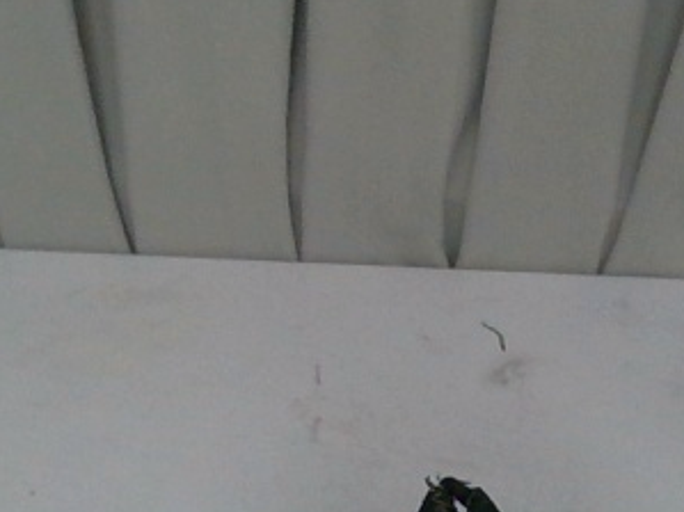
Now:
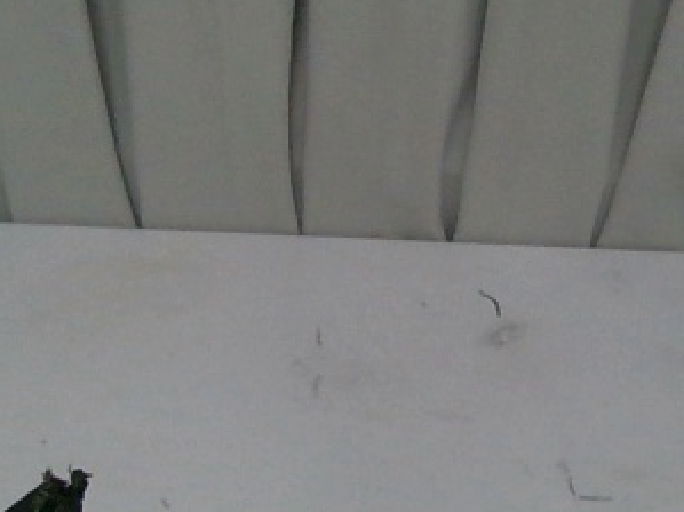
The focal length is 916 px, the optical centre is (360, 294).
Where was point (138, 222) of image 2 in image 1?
[132, 248]
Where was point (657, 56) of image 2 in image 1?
[669, 81]
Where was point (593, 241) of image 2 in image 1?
[600, 268]
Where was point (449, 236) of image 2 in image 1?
[452, 263]
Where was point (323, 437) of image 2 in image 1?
[322, 486]
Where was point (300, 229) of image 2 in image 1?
[299, 256]
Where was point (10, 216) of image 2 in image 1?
[0, 241]
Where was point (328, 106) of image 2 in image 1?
[327, 131]
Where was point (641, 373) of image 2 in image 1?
[651, 413]
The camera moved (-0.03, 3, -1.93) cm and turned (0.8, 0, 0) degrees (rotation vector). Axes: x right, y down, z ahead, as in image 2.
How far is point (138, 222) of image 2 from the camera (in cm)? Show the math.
In image 1: (132, 248)
Lens distortion: small
Corrected for the turn = (132, 248) rotated by (-0.8, 0, 0) degrees = (132, 261)
Disparity in y = 261 - 222 = 39 px
Pixels from centre = 261 - 294 = -33 px
Depth = (focal length * move down - pixels from centre * move ahead) / disparity = (916 * 3 - (-33) * (-1.93)) / 39 = (2748 - 63.69) / 39 = 2684.31 / 39 = 68.8 cm
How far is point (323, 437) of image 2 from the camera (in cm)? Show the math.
In image 1: (322, 486)
Lens distortion: small
Corrected for the turn = (322, 486) rotated by (-0.8, 0, 0) degrees = (322, 499)
Disparity in y = 499 - 437 = 62 px
Pixels from centre = 499 - 294 = 205 px
Depth = (focal length * move down - pixels from centre * move ahead) / disparity = (916 * 3 - 205 * (-1.93)) / 62 = (2748 - (-395.65)) / 62 = 3143.65 / 62 = 50.7 cm
